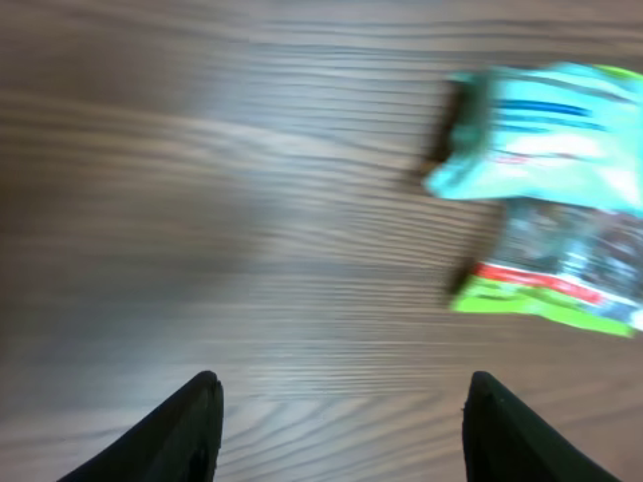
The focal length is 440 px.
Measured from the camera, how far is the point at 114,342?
23.6 centimetres

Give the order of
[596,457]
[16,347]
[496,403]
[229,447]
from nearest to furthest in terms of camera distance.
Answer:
[496,403] → [16,347] → [229,447] → [596,457]

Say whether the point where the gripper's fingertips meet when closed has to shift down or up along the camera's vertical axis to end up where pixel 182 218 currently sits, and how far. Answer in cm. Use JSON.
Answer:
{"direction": "up", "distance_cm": 4.6}

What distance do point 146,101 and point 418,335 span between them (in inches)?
8.29

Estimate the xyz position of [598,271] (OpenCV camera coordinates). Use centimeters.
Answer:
(17.7, 1.9, 27.0)

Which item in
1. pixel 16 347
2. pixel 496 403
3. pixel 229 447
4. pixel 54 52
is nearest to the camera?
pixel 496 403

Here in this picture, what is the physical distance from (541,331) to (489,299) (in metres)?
0.08

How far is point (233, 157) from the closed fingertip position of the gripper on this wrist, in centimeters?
16.1

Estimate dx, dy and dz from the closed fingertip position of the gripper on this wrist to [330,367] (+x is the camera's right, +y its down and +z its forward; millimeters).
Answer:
(3, 46, 179)

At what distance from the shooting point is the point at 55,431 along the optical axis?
0.785 feet

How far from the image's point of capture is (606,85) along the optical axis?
223mm

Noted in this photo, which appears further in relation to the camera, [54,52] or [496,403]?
[54,52]

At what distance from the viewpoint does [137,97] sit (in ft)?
0.69

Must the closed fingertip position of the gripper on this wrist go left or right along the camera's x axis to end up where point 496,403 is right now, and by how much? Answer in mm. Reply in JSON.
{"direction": "right", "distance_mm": 29}

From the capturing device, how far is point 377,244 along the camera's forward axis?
262 mm

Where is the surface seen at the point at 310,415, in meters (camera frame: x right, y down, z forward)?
(-0.007, 0.112, 0.279)

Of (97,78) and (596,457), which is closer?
(97,78)

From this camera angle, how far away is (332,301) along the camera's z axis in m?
0.26

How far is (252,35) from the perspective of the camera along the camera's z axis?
0.710 feet

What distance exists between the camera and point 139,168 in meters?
0.22

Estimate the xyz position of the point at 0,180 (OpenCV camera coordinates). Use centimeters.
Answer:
(-14.8, -2.8, 20.4)

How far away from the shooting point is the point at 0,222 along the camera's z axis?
0.685 ft

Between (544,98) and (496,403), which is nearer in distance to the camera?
(496,403)

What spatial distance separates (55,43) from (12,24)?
0.02 m

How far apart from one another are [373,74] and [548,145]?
99 mm

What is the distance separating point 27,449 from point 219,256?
0.15 metres

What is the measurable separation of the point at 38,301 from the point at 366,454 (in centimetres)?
22.3
